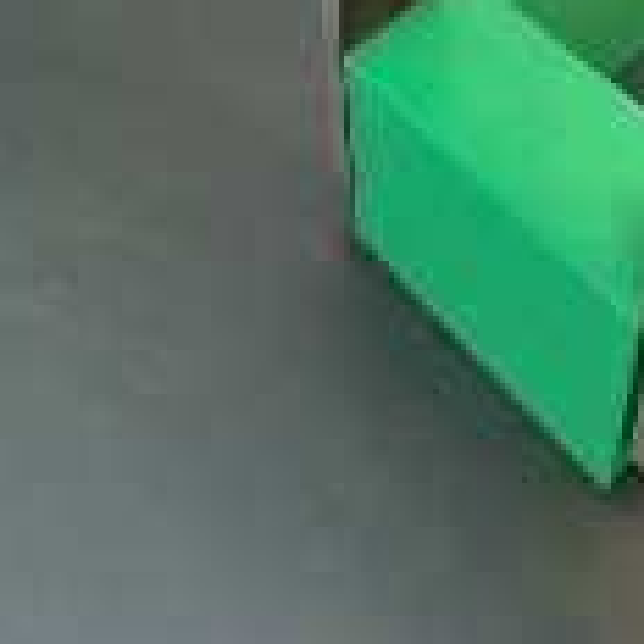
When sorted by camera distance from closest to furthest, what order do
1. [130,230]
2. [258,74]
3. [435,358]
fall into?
1. [435,358]
2. [130,230]
3. [258,74]

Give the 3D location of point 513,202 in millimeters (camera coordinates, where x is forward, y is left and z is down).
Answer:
(135, -30, -14)

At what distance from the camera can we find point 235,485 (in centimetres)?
14.1

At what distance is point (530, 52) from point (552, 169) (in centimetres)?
2.3

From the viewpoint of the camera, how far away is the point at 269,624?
127 millimetres

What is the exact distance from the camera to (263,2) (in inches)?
8.25

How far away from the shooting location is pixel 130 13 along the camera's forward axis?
210 mm

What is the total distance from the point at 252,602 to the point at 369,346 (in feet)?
0.134

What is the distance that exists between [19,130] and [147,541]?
83 mm

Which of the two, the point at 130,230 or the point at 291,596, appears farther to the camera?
the point at 130,230

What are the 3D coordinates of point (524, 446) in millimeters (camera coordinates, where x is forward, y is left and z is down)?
(139, -33, 15)

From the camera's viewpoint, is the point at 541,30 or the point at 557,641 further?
the point at 541,30

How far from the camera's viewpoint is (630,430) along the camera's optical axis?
0.132 m

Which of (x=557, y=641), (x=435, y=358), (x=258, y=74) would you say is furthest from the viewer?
(x=258, y=74)

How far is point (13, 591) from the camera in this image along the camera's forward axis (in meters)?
0.135

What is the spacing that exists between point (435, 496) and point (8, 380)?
74 millimetres

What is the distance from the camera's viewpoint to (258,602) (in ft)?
0.425

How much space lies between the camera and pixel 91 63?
20.2 cm

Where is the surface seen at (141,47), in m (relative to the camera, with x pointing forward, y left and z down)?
(0.203, 0.038, -0.044)

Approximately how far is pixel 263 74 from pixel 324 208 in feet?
0.115

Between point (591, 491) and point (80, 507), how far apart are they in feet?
0.264

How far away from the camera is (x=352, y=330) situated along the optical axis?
155 mm

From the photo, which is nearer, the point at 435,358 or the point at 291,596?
the point at 291,596
